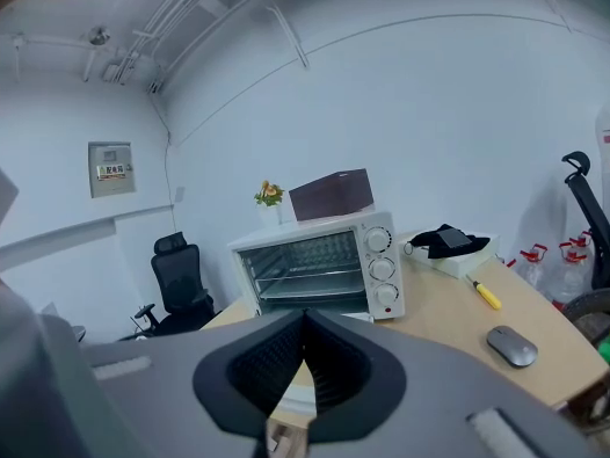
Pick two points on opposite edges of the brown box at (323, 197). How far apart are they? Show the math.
Physical size ≈ 22.2 cm
Edge pixels: (292, 205), (369, 186)
Size in the image = √((369 - 292)² + (205 - 186)²) = 79 px
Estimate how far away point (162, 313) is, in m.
1.345
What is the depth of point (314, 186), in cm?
44.0
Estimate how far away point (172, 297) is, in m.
1.300
